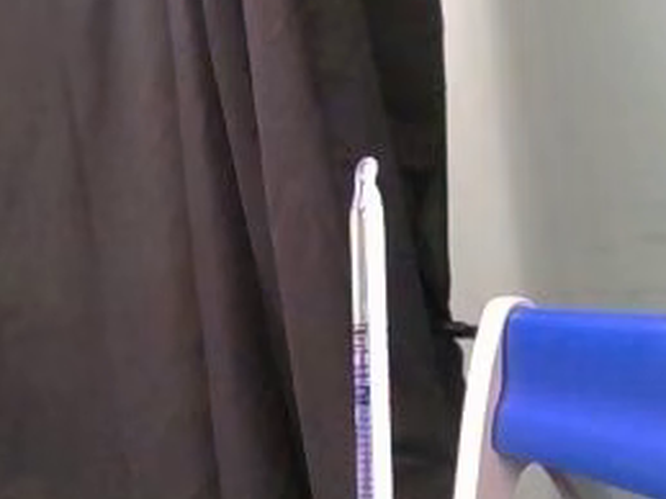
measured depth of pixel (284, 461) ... 0.98 meters
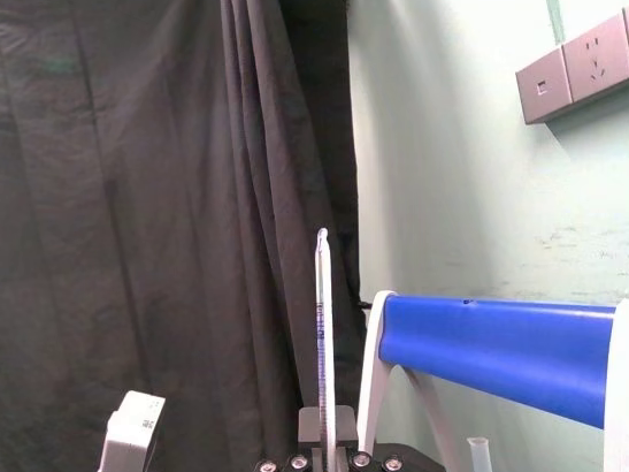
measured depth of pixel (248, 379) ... 1.09 meters
